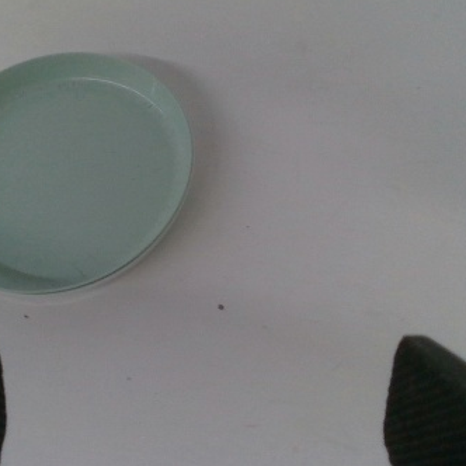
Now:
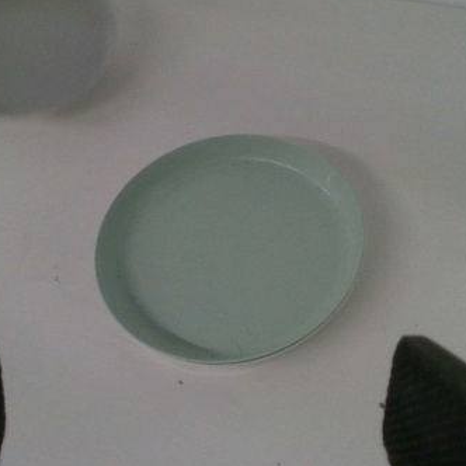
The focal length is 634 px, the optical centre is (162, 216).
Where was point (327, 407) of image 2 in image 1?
[170, 317]
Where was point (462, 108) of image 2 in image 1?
[277, 10]
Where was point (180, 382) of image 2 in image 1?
[25, 316]
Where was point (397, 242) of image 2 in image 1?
[225, 148]
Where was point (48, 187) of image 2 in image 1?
out of view
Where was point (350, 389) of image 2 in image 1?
[190, 296]
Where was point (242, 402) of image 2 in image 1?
[88, 325]
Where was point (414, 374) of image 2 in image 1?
on the gripper
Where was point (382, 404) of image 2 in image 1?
[220, 306]
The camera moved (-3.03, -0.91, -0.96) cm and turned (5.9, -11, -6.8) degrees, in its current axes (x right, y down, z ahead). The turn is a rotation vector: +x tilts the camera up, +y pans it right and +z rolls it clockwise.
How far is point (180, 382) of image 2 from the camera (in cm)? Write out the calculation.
In image 1: (25, 316)
Lens distortion: small
Corrected for the turn = (25, 316) rotated by (-5.9, 11, 6.8) degrees = (132, 371)
Parallax in x = 132 - 180 = -48 px
Pixels from centre = 132 - 162 = -30 px
Depth = (focal length × move right - pixels from centre × move ahead) / parallax = (634 × (-3.03) - (-30) × (-0.96)) / (-48) = (-1921.02 - 28.8) / (-48) = -1949.82 / (-48) = 40.6 cm
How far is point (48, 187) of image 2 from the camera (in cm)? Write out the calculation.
In image 1: out of view, so can't triangulate
Depth by eye ≈ 54.3 cm
